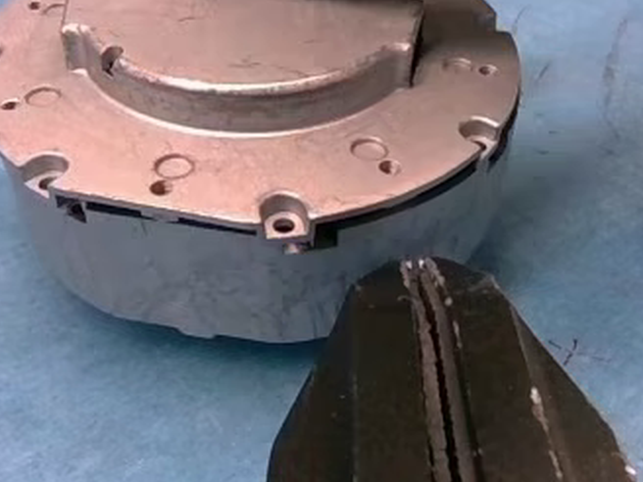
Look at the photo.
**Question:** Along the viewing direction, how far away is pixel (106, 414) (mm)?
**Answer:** about 128 millimeters

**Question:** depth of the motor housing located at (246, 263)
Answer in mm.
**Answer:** about 104 millimeters

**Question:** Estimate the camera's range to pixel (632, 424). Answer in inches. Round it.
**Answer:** about 5 inches

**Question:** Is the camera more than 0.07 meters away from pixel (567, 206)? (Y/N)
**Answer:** Y

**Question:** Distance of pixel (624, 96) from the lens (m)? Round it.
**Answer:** about 0.22 meters

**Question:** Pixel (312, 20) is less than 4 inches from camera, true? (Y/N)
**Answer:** N

